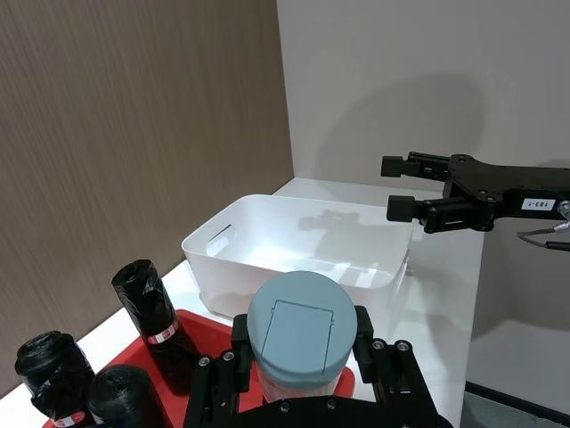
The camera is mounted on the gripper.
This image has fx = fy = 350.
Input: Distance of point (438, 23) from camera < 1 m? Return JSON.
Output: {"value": true}
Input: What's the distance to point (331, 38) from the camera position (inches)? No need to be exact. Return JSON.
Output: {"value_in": 30}
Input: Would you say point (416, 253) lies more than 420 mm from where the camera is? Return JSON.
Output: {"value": true}
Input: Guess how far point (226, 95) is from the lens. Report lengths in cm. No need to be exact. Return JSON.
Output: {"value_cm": 71}
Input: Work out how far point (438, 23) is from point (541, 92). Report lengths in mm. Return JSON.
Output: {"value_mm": 224}
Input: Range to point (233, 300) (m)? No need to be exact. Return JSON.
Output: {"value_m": 0.50}
